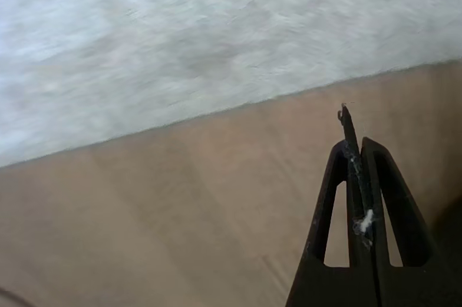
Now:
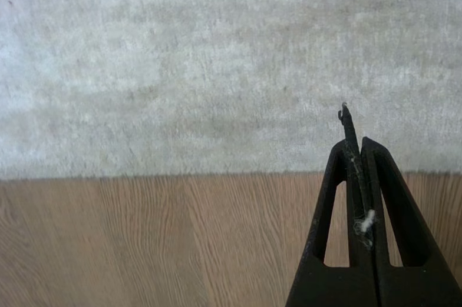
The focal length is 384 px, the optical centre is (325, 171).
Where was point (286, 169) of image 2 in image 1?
[276, 93]
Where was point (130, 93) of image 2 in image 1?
[85, 50]
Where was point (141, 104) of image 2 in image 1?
[102, 59]
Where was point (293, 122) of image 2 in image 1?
[270, 40]
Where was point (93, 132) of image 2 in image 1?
[66, 100]
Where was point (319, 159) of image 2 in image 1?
[310, 75]
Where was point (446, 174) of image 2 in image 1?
[453, 63]
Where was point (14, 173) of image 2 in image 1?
[8, 158]
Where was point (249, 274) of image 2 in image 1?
[269, 205]
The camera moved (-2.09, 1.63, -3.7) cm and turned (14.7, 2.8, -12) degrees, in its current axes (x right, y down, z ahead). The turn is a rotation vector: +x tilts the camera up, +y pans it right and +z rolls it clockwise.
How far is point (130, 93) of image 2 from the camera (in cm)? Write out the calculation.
Same point in image 1: (85, 50)
Lens distortion: small
With the camera's turn undone = (85, 50) rotated by (-14.7, -2.8, 12) degrees = (94, 103)
Shift in x = 94 - 130 = -36 px
Pixels from centre = 94 - 325 = -231 px
Depth = (focal length * move right - pixels from centre * move ahead) / shift = (384 * (-2.09) - (-231) * (-3.7)) / (-36) = (-802.56 - 854.7) / (-36) = -1657.26 / (-36) = 46.0 cm
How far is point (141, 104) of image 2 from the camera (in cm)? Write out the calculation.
Same point in image 1: (102, 59)
Lens distortion: small
With the camera's turn undone = (102, 59) rotated by (-14.7, -2.8, 12) degrees = (107, 114)
Shift in x = 107 - 141 = -34 px
Pixels from centre = 107 - 325 = -218 px
Depth = (focal length * move right - pixels from centre * move ahead) / shift = (384 * (-2.09) - (-218) * (-3.7)) / (-34) = (-802.56 - 806.6) / (-34) = -1609.16 / (-34) = 47.3 cm
